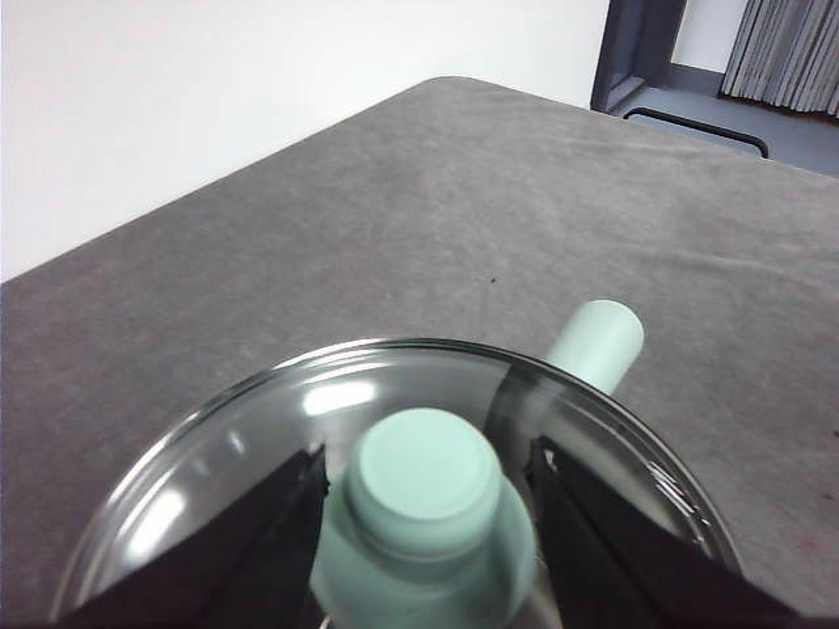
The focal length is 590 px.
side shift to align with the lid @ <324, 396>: Left: 0.03 m
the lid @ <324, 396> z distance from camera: 0.19 m
